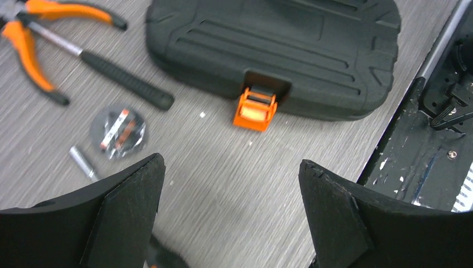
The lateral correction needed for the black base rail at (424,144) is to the right.
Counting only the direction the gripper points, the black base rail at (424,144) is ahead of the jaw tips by 3.9 inches.
